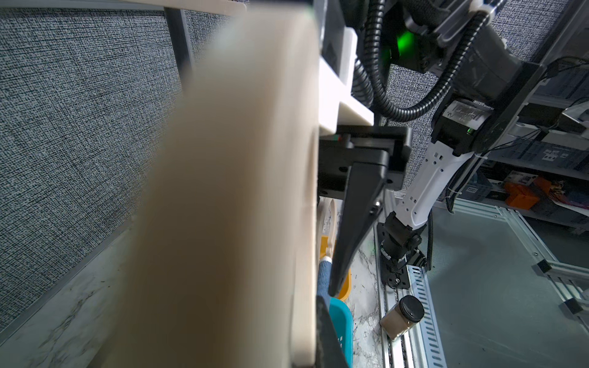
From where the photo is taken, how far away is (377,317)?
46.8 centimetres

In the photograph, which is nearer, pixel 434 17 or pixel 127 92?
pixel 434 17

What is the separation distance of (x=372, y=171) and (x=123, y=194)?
70.4cm

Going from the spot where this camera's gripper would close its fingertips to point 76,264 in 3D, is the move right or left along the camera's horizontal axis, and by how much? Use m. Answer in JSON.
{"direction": "left", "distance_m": 0.518}

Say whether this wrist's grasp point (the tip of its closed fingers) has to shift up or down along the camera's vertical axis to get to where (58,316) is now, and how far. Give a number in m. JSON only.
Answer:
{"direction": "down", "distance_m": 0.182}

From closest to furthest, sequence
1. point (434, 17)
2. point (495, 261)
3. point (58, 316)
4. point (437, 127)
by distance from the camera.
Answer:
point (434, 17)
point (437, 127)
point (58, 316)
point (495, 261)

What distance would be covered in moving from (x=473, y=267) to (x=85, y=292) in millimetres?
968

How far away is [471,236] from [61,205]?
1.12 m

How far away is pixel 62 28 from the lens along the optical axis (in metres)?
0.40

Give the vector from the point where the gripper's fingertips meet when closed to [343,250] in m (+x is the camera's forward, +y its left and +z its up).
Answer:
(0.017, -0.023, 0.018)

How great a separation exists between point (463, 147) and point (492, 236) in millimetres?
566

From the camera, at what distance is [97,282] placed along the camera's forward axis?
446 mm

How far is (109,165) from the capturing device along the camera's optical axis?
0.53m

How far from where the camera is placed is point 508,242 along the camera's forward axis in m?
0.69

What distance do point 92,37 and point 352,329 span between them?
762 millimetres

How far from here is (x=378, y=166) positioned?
112 mm

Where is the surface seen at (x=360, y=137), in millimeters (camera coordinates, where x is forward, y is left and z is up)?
(126, -36, 29)

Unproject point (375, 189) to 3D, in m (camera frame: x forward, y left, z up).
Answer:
(0.112, -0.041, -0.001)

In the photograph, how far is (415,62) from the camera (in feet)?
0.57

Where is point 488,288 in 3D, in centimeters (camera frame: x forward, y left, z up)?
(55.6, -50.9, -25.5)

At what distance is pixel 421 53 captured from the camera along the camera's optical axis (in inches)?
6.65

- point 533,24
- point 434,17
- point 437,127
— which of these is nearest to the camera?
point 434,17

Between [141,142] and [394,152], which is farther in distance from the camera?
[141,142]

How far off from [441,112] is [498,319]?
1.642ft

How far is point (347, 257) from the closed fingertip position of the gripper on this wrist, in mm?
34

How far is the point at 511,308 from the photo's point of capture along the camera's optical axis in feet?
1.70

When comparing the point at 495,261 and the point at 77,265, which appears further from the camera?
the point at 495,261
